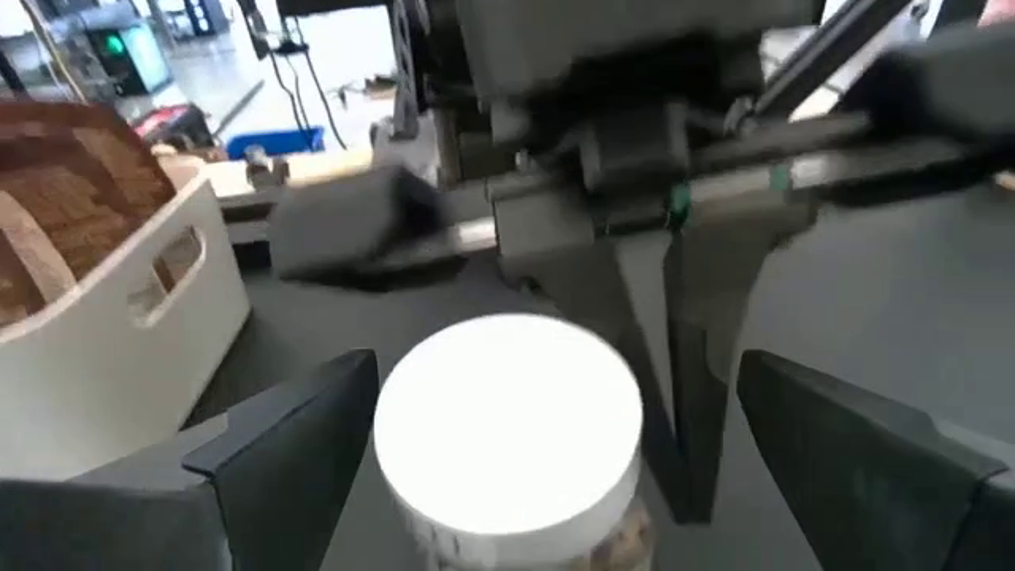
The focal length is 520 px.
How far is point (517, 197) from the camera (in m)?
0.126
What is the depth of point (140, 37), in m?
3.677
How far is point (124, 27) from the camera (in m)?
3.570
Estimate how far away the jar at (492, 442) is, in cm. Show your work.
Physical span ~ 4.2 cm
Edge pixels: (373, 442), (639, 442)
Span in pixels = 639 - 373 = 266 px
Depth = focal length * physical span / span in pixels = 520 * 4.2 / 266 = 8.2 cm
